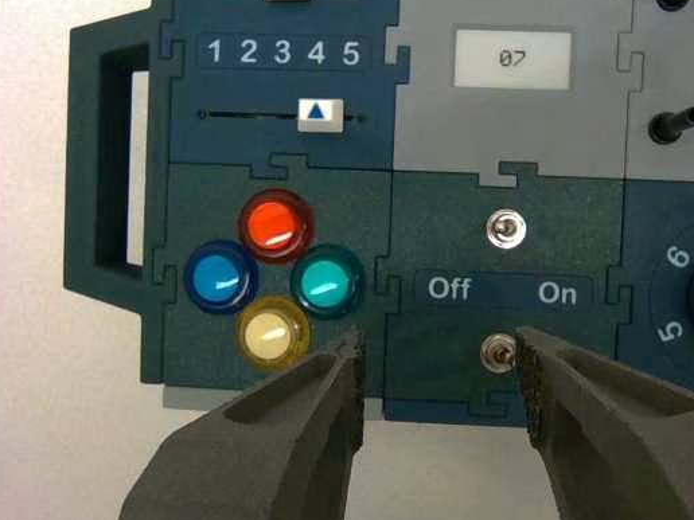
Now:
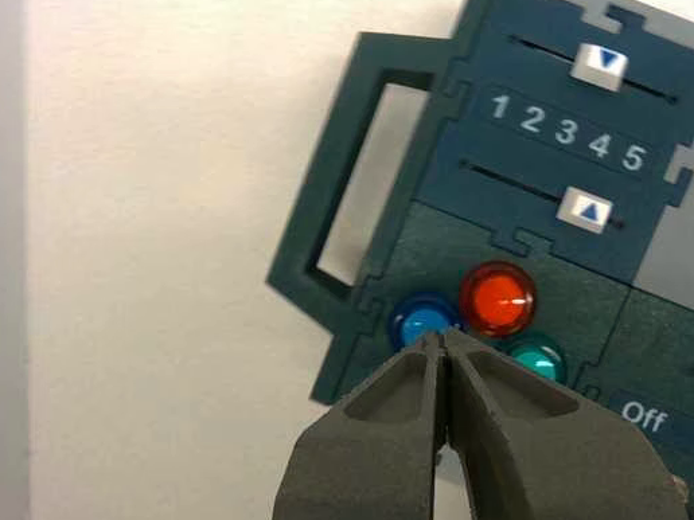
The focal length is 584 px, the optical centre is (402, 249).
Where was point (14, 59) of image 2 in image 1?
out of view
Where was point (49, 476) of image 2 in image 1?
out of view
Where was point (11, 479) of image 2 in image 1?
out of view
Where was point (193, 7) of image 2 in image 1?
out of view
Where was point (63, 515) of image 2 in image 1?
out of view
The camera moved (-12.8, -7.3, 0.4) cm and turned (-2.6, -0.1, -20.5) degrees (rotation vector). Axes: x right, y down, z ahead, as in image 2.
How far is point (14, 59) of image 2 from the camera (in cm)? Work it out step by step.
Match in image 1: out of view, so can't triangulate
Depth ≈ 34.0 cm
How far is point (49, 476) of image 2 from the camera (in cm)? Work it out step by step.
Match in image 1: out of view, so can't triangulate
Depth ≈ 36.7 cm
